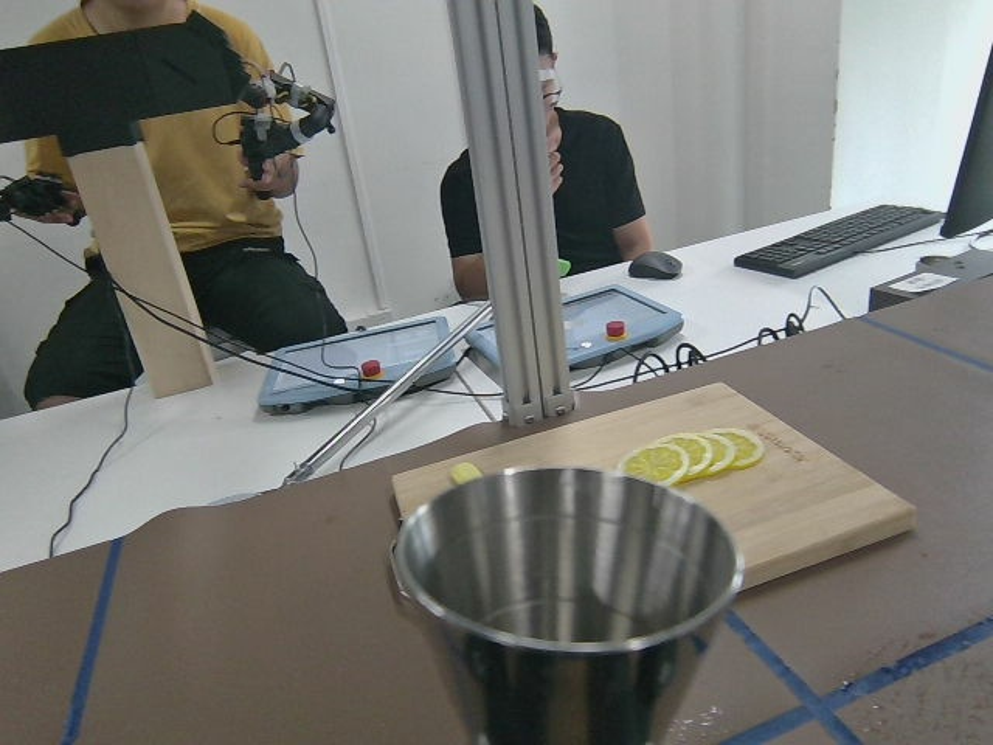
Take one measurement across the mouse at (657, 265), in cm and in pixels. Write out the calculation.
Real span ≈ 9.6 cm
Opposite edges: (630, 265), (681, 265)
Apparent span = 681 − 630 = 51 px
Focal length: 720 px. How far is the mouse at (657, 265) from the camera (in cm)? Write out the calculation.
Depth = focal length × real span / apparent span = 720 × 9.6 / 51 = 135.5 cm
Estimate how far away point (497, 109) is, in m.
0.578
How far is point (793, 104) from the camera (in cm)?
231.0
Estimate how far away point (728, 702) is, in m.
0.395
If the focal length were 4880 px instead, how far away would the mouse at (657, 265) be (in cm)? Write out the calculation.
Depth = focal length × real span / apparent span = 4880 × 9.6 / 51 = 918.6 cm
